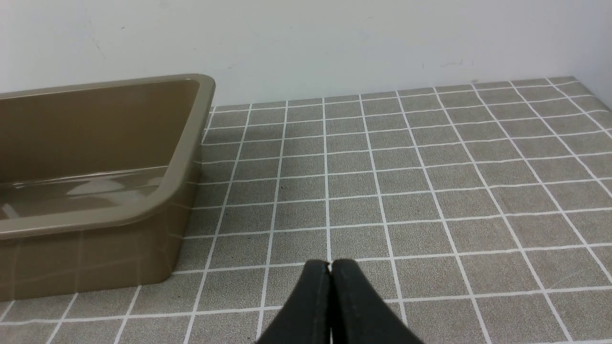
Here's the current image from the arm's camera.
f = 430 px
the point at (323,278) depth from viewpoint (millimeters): 101
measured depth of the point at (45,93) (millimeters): 410
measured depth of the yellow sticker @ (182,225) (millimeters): Can't see any yellow sticker.
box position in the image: (181,166)
